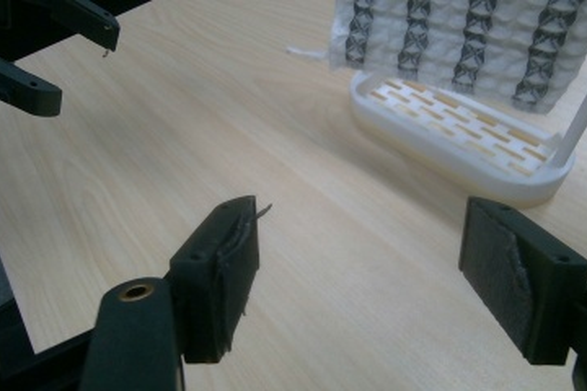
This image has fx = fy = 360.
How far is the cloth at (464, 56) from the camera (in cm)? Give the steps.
Actual span ≈ 13.3 cm
Edge pixels: (330, 56), (584, 56)
Apparent span = 584 − 330 = 254 px
Depth = focal length × actual span / apparent span = 360 × 13.3 / 254 = 18.9 cm
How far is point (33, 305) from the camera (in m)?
0.227
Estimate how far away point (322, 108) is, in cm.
30.8
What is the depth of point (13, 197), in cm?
29.1
